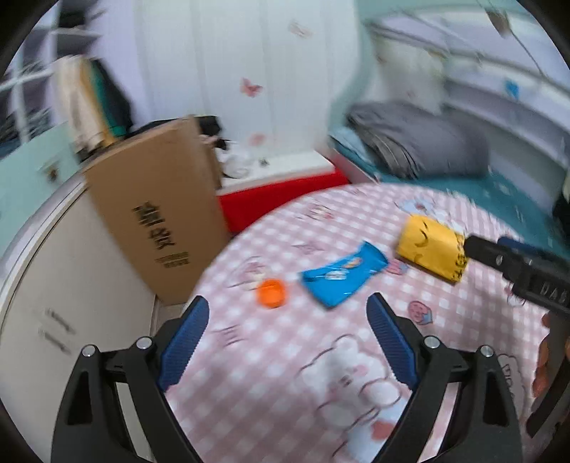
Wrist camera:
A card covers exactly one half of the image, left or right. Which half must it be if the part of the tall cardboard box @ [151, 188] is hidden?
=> left
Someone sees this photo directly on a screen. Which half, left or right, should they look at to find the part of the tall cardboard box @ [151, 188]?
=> left
